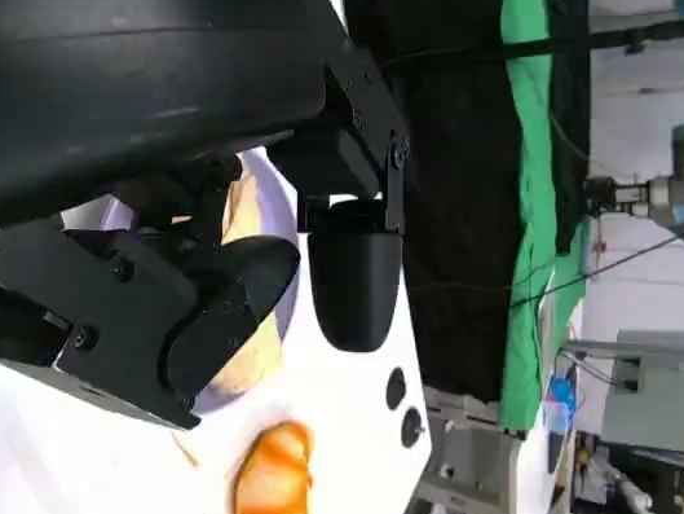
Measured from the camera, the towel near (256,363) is 35.2 cm away.
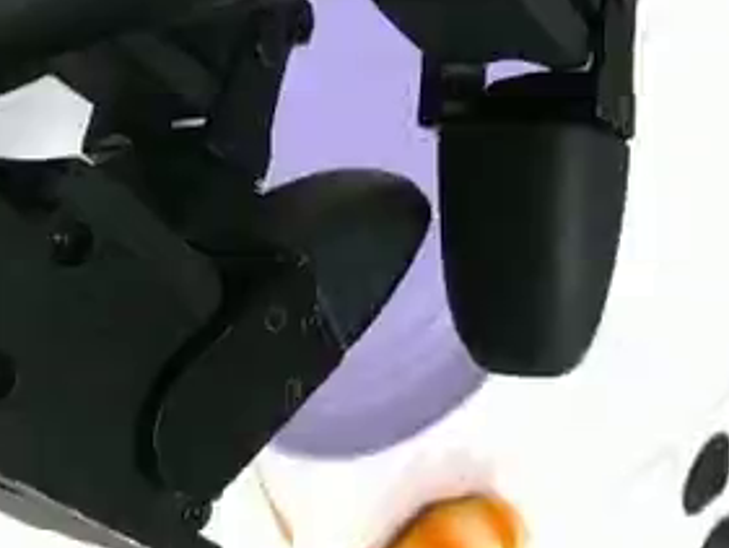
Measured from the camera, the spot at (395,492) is 43.5 cm away.
